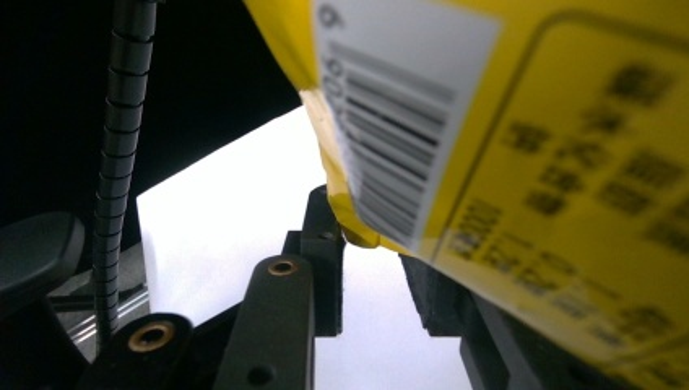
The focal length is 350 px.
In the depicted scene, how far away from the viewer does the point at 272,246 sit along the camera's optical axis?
0.286 metres

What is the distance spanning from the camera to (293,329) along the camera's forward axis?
6.0cm

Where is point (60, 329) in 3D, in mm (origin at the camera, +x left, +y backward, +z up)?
(250, -310, -119)

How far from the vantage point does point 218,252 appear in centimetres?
30.1

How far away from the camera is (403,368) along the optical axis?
7.67 inches

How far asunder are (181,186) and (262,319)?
36.6cm

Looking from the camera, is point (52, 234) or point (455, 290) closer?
point (455, 290)

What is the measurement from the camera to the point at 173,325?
0.203 ft

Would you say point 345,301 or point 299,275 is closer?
point 299,275

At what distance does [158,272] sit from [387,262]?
202mm

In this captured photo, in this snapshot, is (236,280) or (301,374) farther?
(236,280)

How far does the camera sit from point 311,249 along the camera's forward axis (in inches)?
3.33

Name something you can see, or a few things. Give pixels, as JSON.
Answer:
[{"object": "black ribbed cable", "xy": [114, 163]}]

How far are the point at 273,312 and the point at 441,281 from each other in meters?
0.040

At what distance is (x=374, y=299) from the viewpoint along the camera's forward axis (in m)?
0.228

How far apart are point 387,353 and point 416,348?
1.7 cm

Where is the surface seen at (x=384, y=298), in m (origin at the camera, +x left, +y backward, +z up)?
(-0.026, -0.227, -0.066)

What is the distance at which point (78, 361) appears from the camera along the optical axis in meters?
0.328
